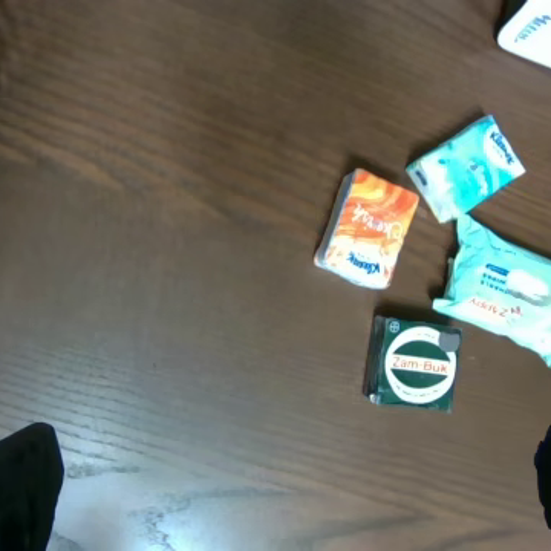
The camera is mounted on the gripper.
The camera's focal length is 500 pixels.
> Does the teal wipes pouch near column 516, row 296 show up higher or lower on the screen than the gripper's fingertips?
The teal wipes pouch near column 516, row 296 is higher in the 2D image.
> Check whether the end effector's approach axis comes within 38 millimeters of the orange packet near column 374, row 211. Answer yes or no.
no
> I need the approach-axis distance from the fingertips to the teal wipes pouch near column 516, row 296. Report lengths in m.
Counting only the direction the gripper points, the teal wipes pouch near column 516, row 296 is ahead of the jaw tips by 0.256 meters.
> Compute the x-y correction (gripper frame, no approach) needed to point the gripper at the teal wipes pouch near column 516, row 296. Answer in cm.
To center the teal wipes pouch near column 516, row 296 on the tool axis, the gripper moves 16.5 centimeters to the right and 10.4 centimeters down.
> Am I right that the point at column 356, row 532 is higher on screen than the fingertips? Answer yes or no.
No.
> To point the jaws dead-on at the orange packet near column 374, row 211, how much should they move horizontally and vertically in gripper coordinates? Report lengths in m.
The alignment correction needed for the orange packet near column 374, row 211 in the gripper's frame is 0.056 meters to the right and 0.041 meters down.
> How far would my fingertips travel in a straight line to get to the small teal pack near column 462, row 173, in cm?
The Euclidean distance from the gripper fingertips to the small teal pack near column 462, row 173 is 31.9 centimeters.
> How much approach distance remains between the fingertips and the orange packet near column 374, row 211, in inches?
For the fingertips to be even with the orange packet near column 374, row 211, the arm must advance 10.4 inches.
